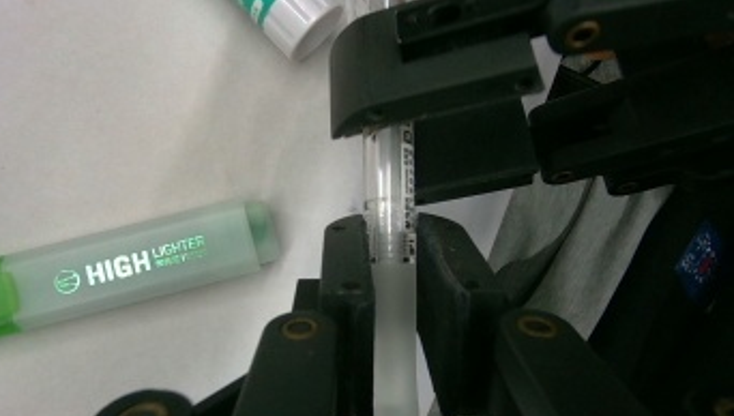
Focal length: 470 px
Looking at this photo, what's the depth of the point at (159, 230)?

The camera is separated from the point at (159, 230) by 0.14 metres.

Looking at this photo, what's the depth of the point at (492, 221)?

The camera is separated from the point at (492, 221) by 0.18 metres.

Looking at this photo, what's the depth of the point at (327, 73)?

The camera is separated from the point at (327, 73) by 0.17 metres.

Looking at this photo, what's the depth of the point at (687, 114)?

The camera is separated from the point at (687, 114) by 0.11 metres.

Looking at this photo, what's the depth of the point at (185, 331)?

The camera is separated from the point at (185, 331) by 0.15 metres.

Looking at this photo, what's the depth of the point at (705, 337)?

The camera is separated from the point at (705, 337) by 0.30 metres.

